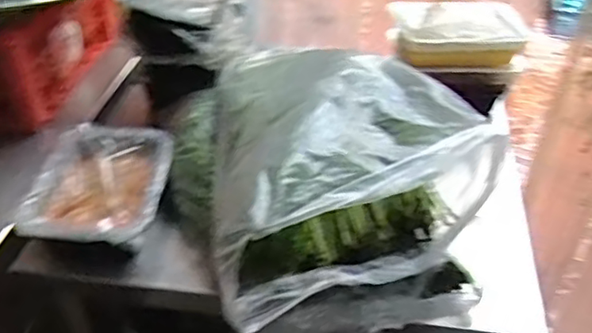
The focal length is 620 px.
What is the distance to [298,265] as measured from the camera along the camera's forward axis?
627 mm

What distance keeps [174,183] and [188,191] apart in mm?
31

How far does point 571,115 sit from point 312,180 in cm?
62.6

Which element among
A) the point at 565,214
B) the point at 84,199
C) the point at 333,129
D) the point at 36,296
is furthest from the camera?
the point at 565,214

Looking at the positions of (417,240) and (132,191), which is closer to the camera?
(417,240)

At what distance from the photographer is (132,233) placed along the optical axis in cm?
67.6

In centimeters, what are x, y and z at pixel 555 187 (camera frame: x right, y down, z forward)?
(46.3, 3.7, 109.2)

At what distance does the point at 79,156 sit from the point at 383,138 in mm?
392

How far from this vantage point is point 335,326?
25.84 inches

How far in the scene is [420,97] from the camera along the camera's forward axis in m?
0.663

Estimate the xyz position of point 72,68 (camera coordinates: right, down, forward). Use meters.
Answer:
(-0.344, -0.151, 0.981)

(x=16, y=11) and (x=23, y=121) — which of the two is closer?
(x=16, y=11)

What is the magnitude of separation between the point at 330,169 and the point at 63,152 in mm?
409

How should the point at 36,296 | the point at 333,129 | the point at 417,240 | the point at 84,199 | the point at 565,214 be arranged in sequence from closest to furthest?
the point at 333,129 → the point at 417,240 → the point at 84,199 → the point at 36,296 → the point at 565,214

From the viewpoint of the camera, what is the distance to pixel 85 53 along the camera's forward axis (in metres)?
1.028

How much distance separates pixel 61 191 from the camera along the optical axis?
2.452 feet

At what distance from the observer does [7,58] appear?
2.664 ft

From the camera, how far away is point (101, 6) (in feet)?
3.465

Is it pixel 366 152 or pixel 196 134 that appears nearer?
pixel 366 152

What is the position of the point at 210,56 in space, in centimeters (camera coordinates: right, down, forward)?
(-11.7, -15.2, 86.7)

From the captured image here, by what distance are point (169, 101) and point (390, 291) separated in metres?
0.480

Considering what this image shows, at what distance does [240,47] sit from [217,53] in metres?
0.038

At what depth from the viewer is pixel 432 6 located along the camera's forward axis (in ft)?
3.104
